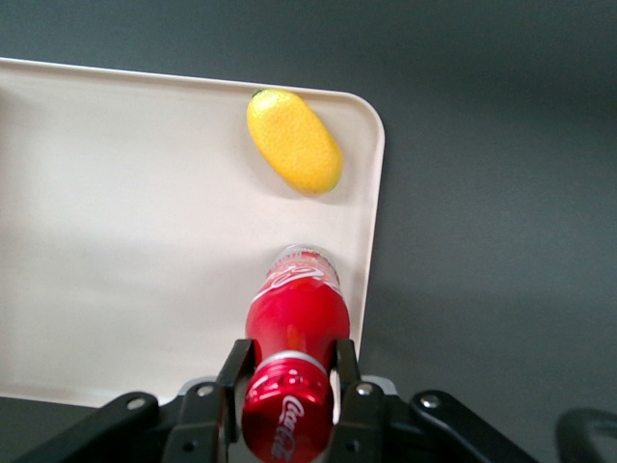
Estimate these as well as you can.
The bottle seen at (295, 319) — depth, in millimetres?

154mm.

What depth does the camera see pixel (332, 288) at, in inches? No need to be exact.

7in.

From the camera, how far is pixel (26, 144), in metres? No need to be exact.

0.30m.

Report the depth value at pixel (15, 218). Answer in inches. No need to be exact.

12in.

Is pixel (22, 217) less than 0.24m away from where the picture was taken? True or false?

False.

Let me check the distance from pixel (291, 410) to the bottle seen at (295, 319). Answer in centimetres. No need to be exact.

4cm.

